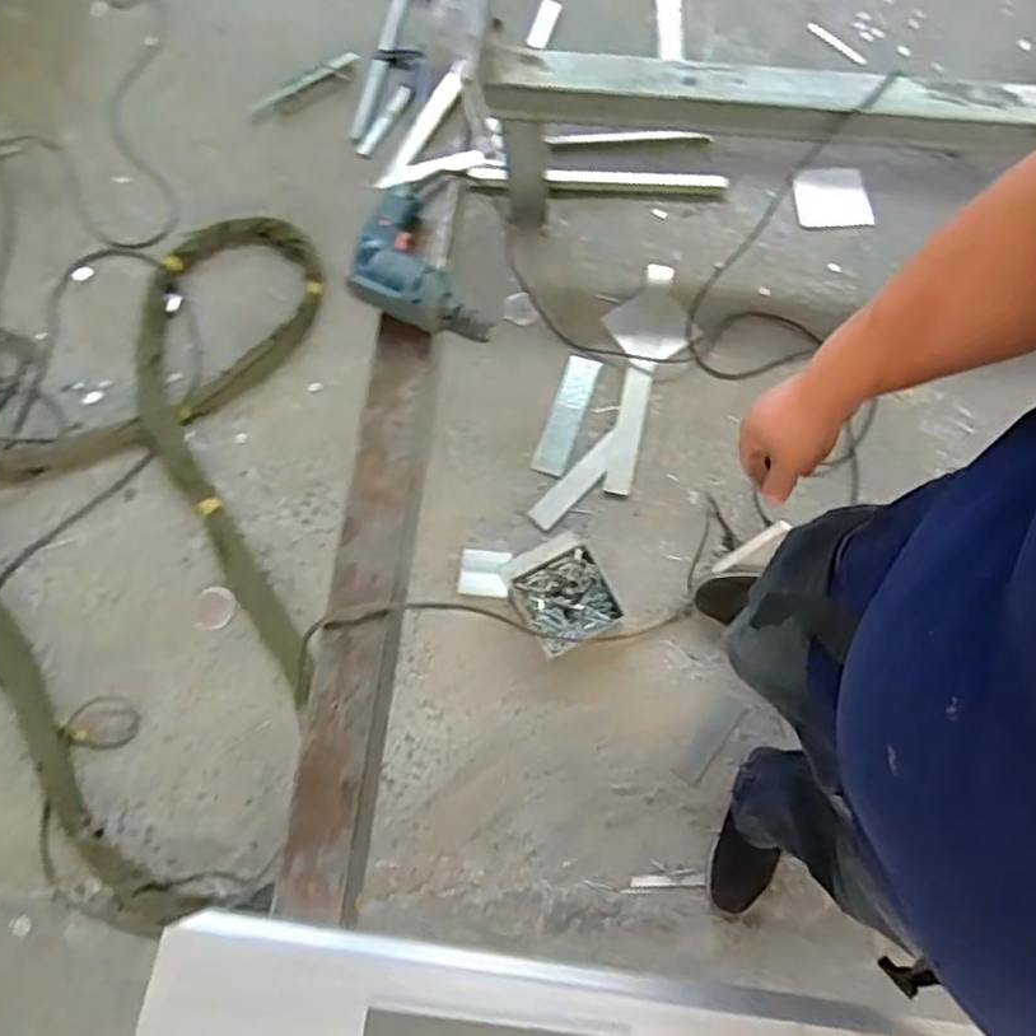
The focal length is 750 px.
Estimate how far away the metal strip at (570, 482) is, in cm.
143.9
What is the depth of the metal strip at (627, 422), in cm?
143.8
